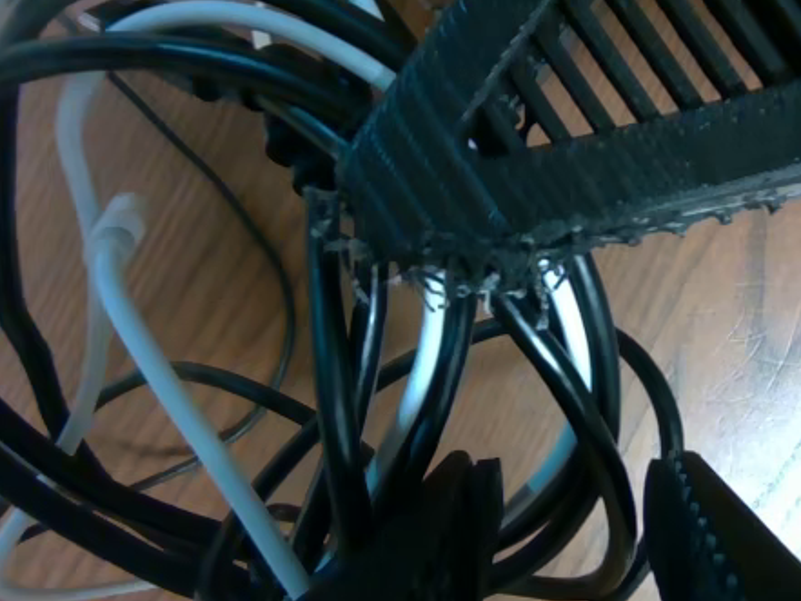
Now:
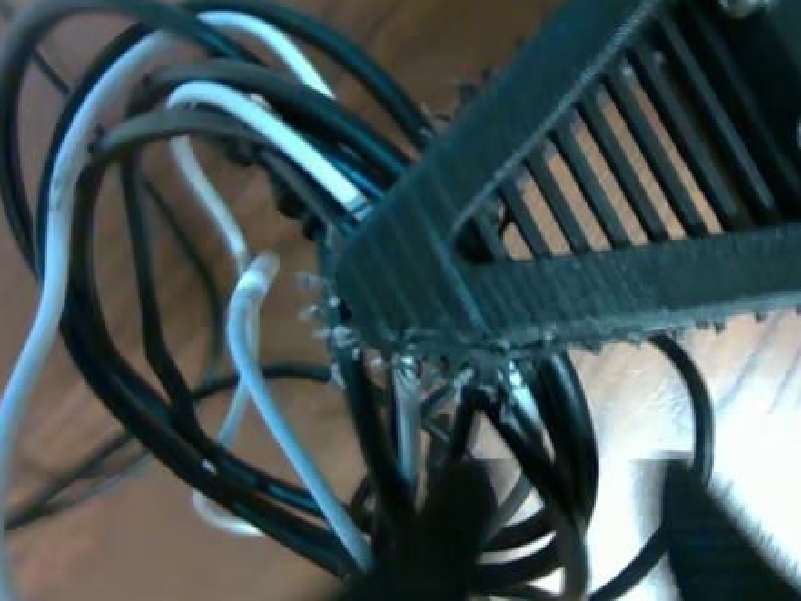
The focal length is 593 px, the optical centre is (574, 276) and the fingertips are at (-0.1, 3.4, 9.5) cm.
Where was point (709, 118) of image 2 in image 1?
out of view
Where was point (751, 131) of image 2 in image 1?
out of view
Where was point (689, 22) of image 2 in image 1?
out of view
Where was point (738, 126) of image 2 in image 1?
out of view
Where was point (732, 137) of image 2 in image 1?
out of view
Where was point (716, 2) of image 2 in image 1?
out of view
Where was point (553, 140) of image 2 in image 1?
[562, 19]
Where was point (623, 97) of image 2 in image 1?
out of view
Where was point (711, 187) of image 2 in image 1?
[748, 42]
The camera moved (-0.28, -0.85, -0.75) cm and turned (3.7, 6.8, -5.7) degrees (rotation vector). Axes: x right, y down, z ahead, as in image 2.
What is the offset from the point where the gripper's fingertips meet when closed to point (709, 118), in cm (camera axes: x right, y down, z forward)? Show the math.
In image 1: out of view, so can't triangulate
Depth by eye ≈ 7.8 cm
Right of the camera = (x − centre x) × depth / focal length = (709 − 574) × 7.8 / 593 = 1.8 cm
Down from the camera = (y − centre y) × depth / focal length = (118 − 276) × 7.8 / 593 = -2.1 cm
From the fingertips = (right, down, depth) − fingertips = (1.8, -2.1, 7.8) − (-0.1, 3.4, 9.5) = (1.9, -5.5, -1.7) cm
Between the fingers? no
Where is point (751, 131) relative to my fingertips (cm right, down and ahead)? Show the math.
In image 1: out of view, so can't triangulate
Depth by eye ≈ 7.8 cm
Right of the camera = (x − centre x) × depth / focal length = (751 − 574) × 7.8 / 593 = 2.3 cm
Down from the camera = (y − centre y) × depth / focal length = (131 − 276) × 7.8 / 593 = -1.9 cm
From the fingertips = (right, down, depth) − fingertips = (2.3, -1.9, 7.8) − (-0.1, 3.4, 9.5) = (2.4, -5.3, -1.7) cm
Between the fingers? no
